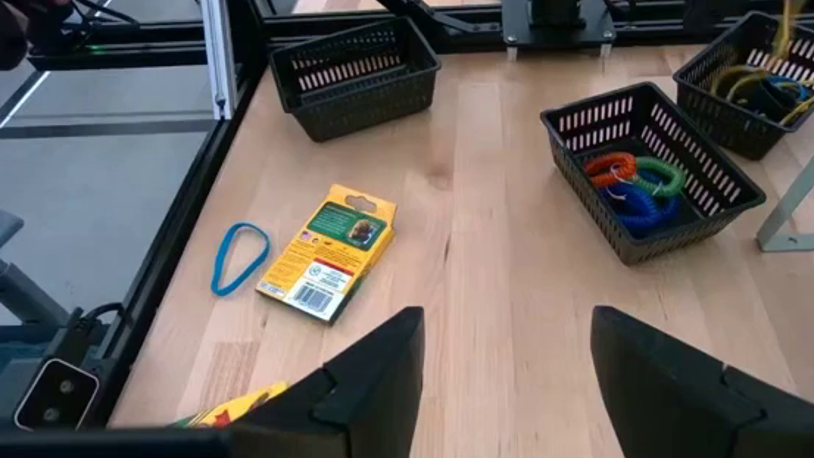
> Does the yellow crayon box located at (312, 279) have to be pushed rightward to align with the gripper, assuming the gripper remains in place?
yes
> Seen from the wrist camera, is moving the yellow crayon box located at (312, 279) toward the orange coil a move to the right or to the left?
right
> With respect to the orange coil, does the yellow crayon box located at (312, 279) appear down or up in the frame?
down
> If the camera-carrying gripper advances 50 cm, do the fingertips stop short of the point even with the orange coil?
no
